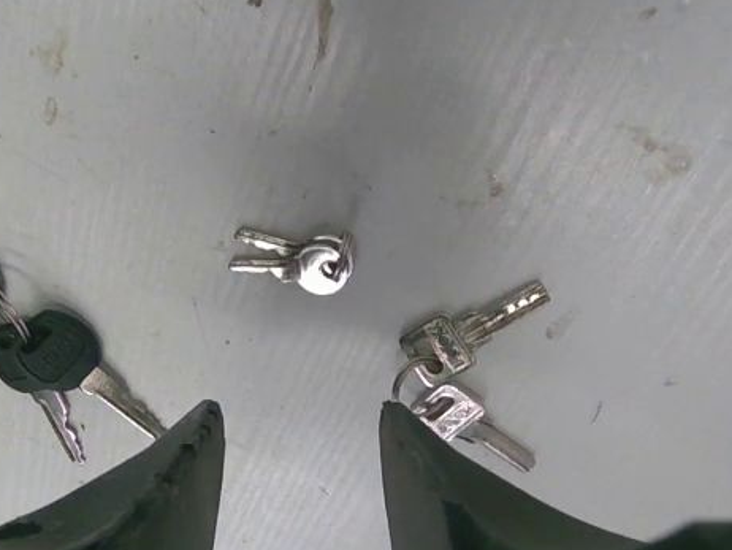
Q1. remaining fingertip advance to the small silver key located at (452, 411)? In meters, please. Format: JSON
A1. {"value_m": 0.016}

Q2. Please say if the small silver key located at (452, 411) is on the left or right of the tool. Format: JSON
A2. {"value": "right"}

